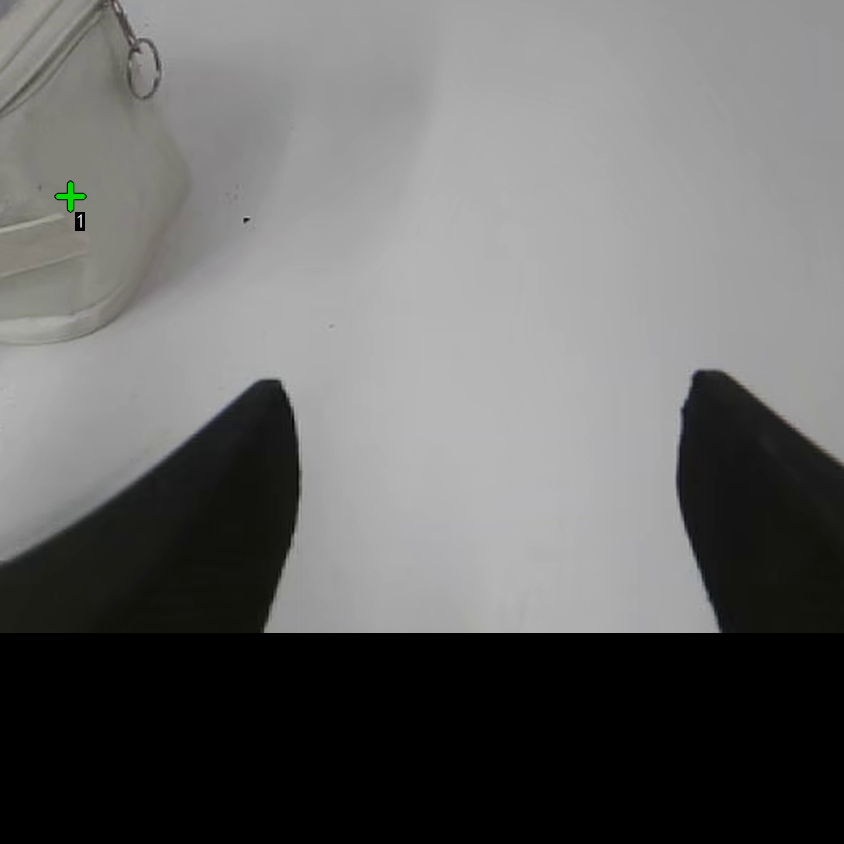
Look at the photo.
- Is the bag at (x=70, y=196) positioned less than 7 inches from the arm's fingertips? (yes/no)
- no
